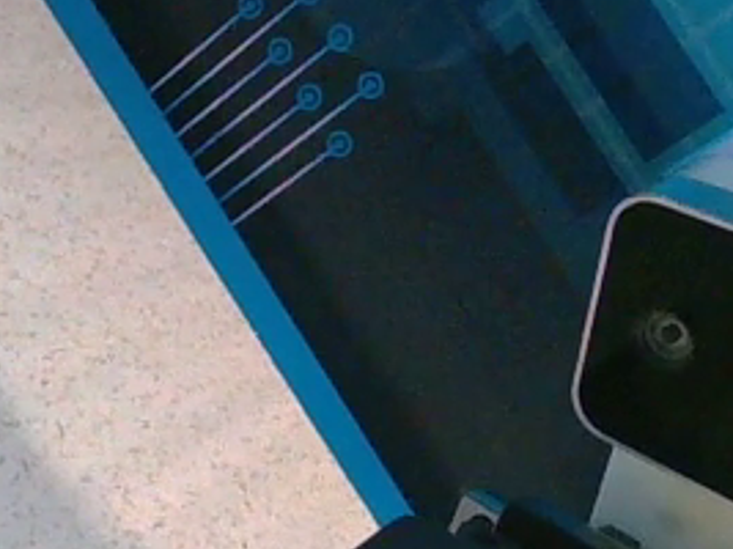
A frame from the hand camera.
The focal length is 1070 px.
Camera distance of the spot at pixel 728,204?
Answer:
The distance from the camera to the spot at pixel 728,204 is 14.7cm.
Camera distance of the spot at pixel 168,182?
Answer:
The distance from the camera to the spot at pixel 168,182 is 72.4cm.
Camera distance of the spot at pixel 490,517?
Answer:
The distance from the camera to the spot at pixel 490,517 is 18.3cm.
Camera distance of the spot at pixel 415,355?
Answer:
The distance from the camera to the spot at pixel 415,355 is 71.1cm.
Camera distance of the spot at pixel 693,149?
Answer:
The distance from the camera to the spot at pixel 693,149 is 63.3cm.
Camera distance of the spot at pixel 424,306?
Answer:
The distance from the camera to the spot at pixel 424,306 is 70.4cm.
